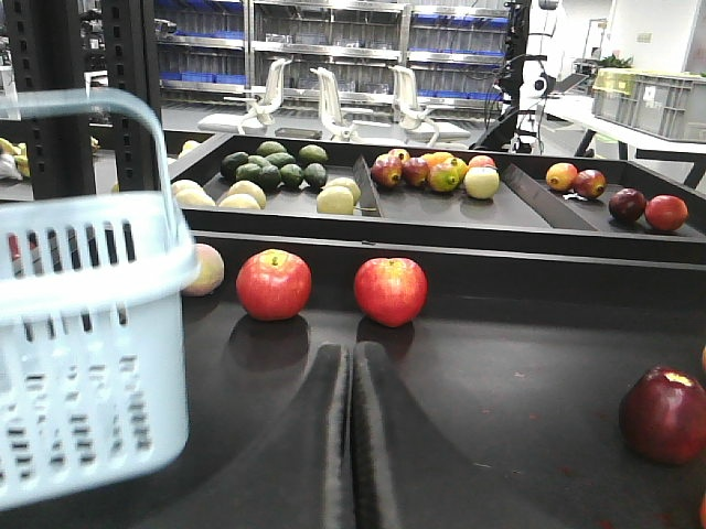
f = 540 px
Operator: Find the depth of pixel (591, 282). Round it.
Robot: 0.82 m.
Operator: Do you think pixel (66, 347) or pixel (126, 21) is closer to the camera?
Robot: Pixel (66, 347) is the nearer one.
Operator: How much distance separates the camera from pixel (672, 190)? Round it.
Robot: I'd estimate 1.30 m.
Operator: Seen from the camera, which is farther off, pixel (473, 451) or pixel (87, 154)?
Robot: Pixel (87, 154) is more distant.
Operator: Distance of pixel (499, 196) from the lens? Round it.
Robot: The camera is 1.39 m from pixel (499, 196).
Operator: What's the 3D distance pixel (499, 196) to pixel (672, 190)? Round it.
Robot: Estimated: 0.40 m.
